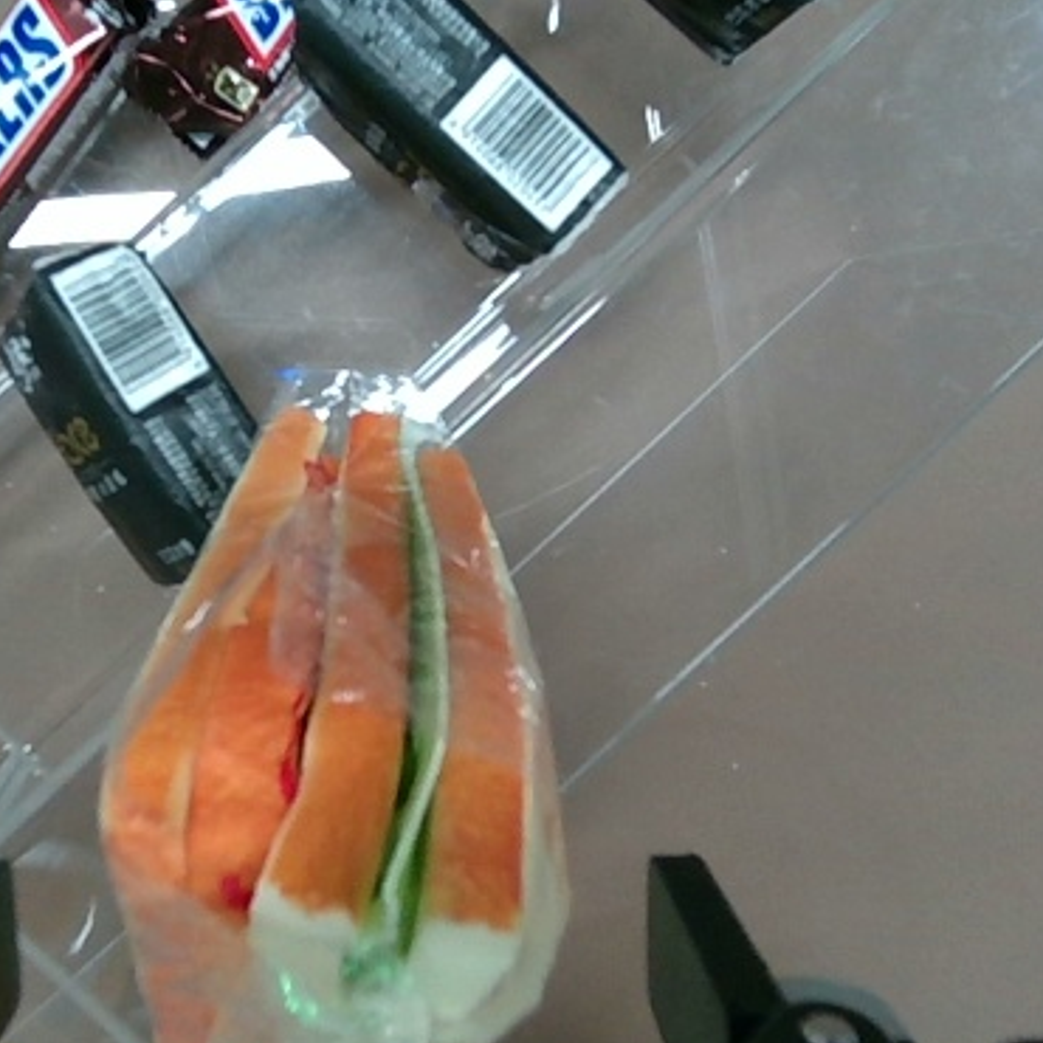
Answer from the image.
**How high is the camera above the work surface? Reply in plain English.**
It's 14.5 in up.

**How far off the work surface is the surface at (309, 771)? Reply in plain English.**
It's 9.7 in up.

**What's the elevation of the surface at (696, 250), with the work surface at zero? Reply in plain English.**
Its height is 0.0 in.

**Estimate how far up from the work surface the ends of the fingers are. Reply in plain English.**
I'd estimate 8.6 in.

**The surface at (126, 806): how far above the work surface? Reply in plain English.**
It's 9.5 in up.

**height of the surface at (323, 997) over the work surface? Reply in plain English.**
Its height is 9.5 in.

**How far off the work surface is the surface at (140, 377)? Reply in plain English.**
It's 5.5 in up.

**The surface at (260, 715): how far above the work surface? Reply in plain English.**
It's 9.5 in up.

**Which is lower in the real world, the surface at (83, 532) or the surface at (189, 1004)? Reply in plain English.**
It's the surface at (83, 532).

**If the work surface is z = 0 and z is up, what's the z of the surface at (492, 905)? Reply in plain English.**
It's 10.1 in up.

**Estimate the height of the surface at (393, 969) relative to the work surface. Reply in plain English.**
Its height is 9.8 in.

